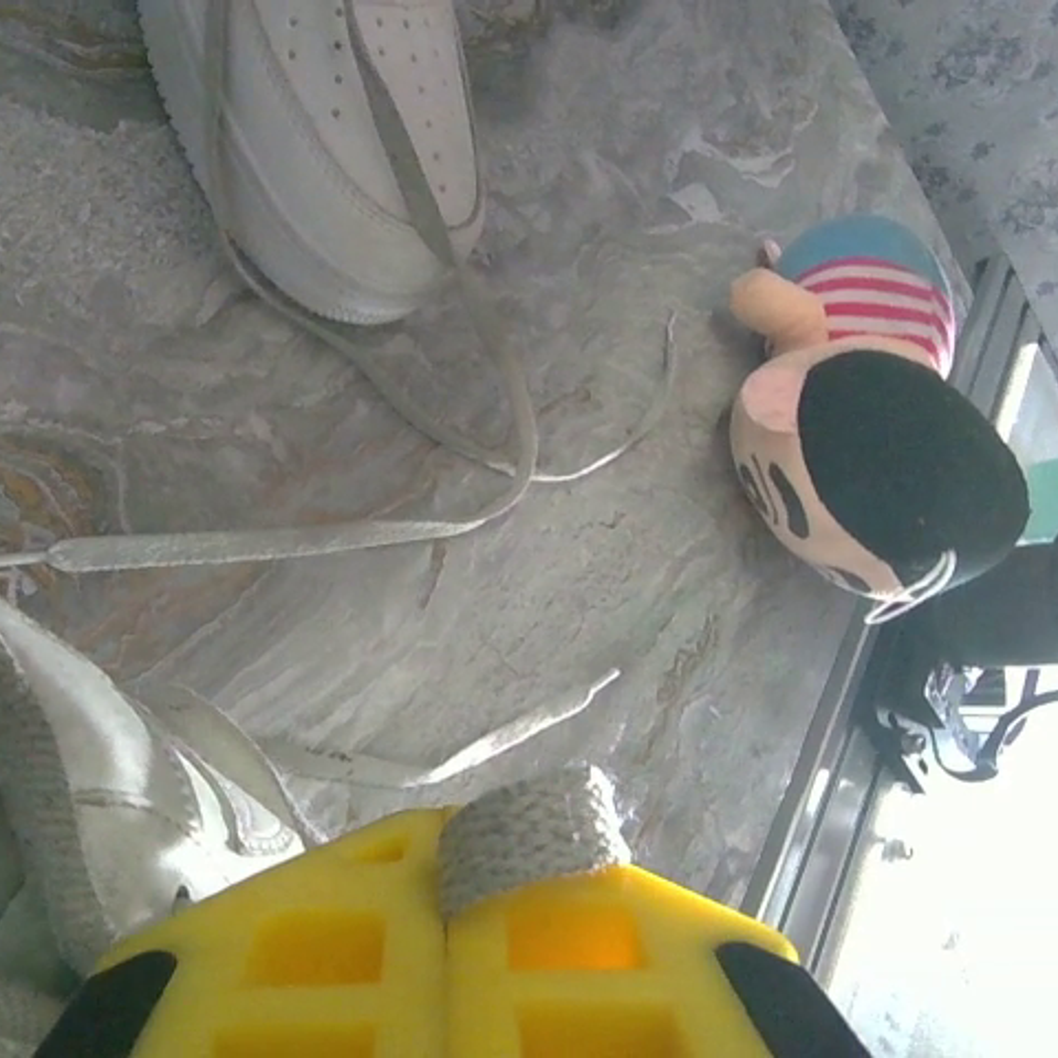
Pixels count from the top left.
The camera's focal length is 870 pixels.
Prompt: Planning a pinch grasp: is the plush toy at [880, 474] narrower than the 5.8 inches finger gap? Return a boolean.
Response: true

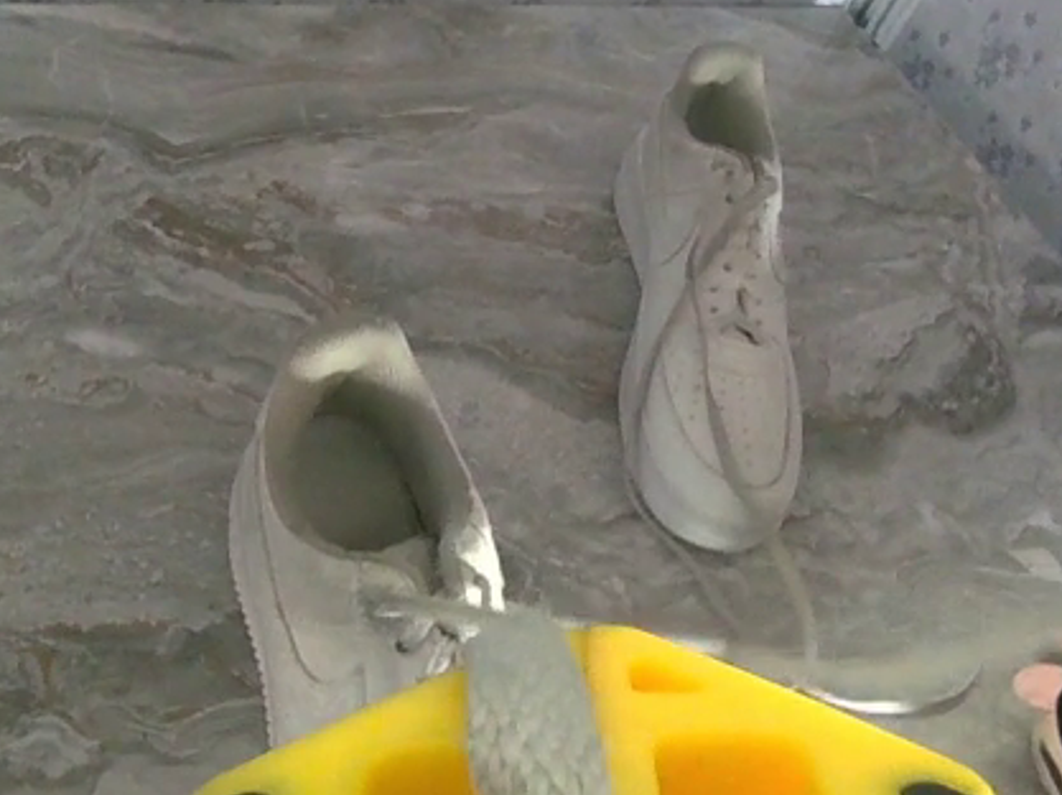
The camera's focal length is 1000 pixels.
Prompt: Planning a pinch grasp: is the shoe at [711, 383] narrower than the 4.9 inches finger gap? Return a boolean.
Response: true

